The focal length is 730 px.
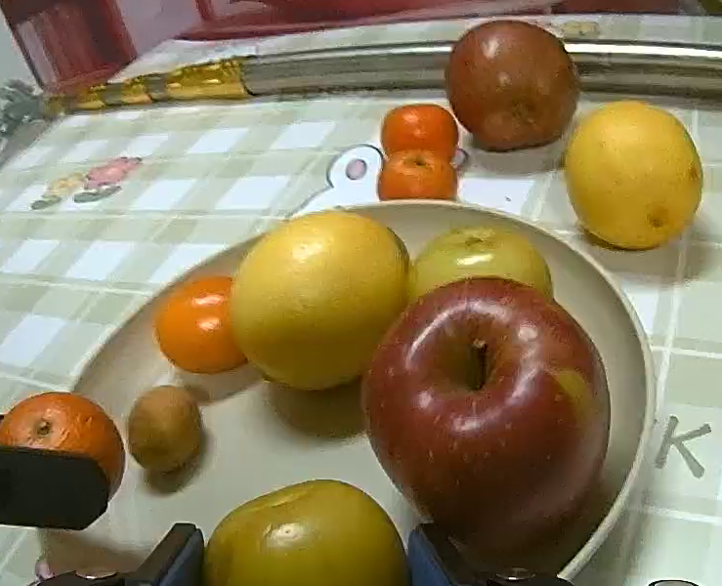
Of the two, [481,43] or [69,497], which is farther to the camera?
[481,43]

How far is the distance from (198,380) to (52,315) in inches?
4.85

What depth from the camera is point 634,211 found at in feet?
0.82

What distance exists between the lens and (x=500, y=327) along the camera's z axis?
165mm

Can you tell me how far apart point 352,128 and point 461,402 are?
0.952 ft

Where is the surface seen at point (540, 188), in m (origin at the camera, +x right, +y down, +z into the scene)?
(0.082, -0.048, 0.324)

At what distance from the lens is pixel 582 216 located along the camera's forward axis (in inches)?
10.54

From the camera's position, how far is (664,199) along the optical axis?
0.24 meters

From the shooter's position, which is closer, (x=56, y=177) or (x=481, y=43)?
(x=481, y=43)

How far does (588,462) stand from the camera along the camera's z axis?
15.5 cm

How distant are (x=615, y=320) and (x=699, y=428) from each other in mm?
42

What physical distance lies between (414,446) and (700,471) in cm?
9.7

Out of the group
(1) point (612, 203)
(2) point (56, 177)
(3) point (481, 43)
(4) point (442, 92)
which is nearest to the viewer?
(1) point (612, 203)

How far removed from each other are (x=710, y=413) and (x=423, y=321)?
0.10m

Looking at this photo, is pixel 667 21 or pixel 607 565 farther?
pixel 667 21

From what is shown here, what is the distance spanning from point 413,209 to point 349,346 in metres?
0.08

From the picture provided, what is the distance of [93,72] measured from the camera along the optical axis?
0.91 meters

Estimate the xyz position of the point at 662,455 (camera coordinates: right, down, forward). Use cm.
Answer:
(9.0, 4.6, 19.9)

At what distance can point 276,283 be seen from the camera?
22.8 cm

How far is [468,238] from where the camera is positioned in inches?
9.06

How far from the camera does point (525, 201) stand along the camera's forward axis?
319mm

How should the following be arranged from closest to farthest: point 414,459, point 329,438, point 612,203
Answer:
point 414,459
point 329,438
point 612,203

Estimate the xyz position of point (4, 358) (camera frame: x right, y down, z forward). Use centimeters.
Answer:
(-17.5, 3.0, 33.0)
